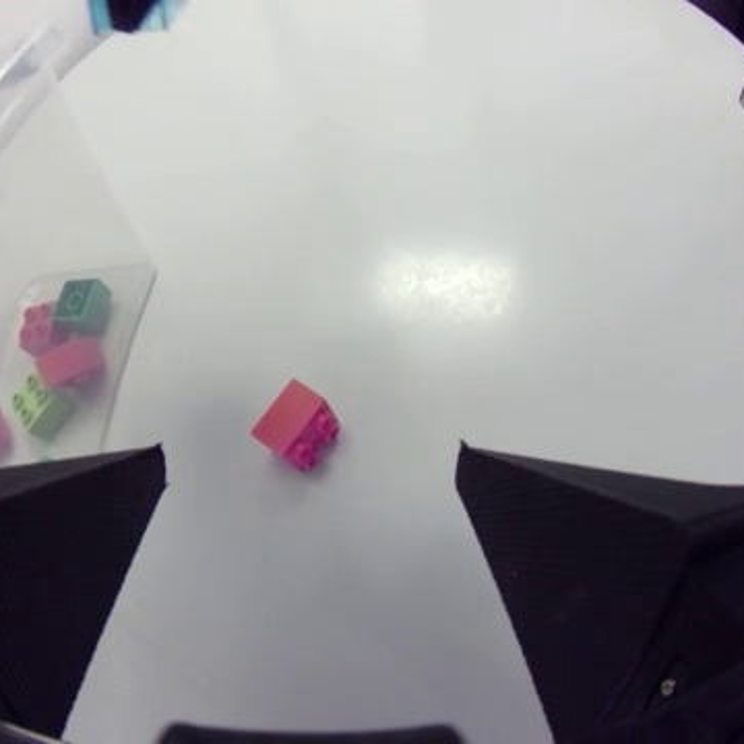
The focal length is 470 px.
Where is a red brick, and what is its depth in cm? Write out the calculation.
Location: (298, 426)
Endpoints: (278, 455), (322, 397)
Apparent size = √((322 − 278)² + (455 − 397)²) = 73 px
True size ≈ 3.1 cm
Depth = focal length × true size ÷ apparent size = 470 × 3.1 ÷ 73 = 20.0 cm
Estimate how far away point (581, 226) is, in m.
0.245
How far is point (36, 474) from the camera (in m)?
0.064
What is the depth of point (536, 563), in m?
0.069
